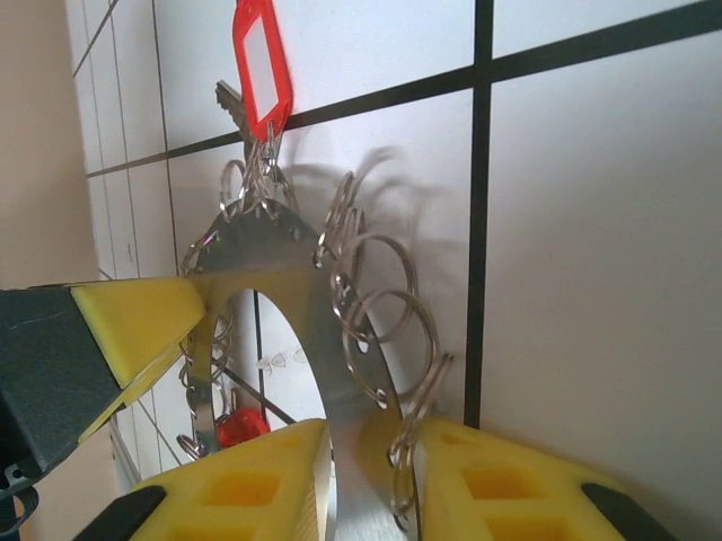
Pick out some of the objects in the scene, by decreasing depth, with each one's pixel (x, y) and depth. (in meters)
1. metal key: [229, 99], 0.161 m
2. red key tag: [265, 81], 0.136 m

